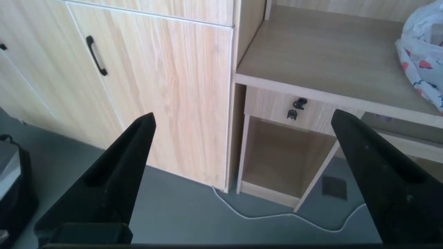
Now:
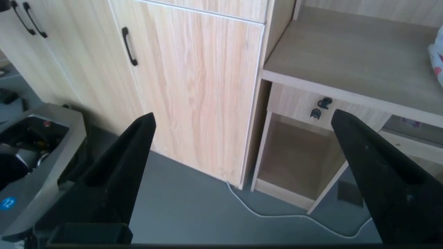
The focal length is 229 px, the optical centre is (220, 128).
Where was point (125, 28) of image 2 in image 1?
[90, 37]
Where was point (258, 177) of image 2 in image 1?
[243, 179]
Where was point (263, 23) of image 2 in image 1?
[231, 26]
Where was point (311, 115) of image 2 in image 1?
[288, 116]
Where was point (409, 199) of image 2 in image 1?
on the gripper
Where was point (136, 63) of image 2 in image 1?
[105, 73]
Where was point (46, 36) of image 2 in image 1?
[6, 48]
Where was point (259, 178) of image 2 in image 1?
[244, 180]
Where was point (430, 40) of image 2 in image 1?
[397, 35]
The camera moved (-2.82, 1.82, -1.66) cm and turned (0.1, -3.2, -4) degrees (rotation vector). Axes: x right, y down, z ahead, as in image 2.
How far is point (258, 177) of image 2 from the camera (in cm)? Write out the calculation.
Same point in image 1: (243, 179)
Lens distortion: small
With the camera's turn undone = (243, 179) rotated by (-0.1, 3.2, 4) degrees = (252, 182)
Disparity in x = 252 - 258 = -6 px, too small to triangulate
Depth: about 100.7 cm
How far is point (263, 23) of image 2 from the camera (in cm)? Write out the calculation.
Same point in image 1: (231, 26)
Lens distortion: small
With the camera's turn undone = (231, 26) rotated by (-0.1, 3.2, 4) degrees = (251, 27)
Disparity in x = 251 - 263 = -12 px
Pixels from centre = 251 - 220 = 31 px
Depth = (focal length * move right - pixels from centre * move ahead) / disparity = (229 * (-2.82) - 31 * (-1.66)) / (-12) = (-645.78 - (-51.46)) / (-12) = -594.32 / (-12) = 49.5 cm
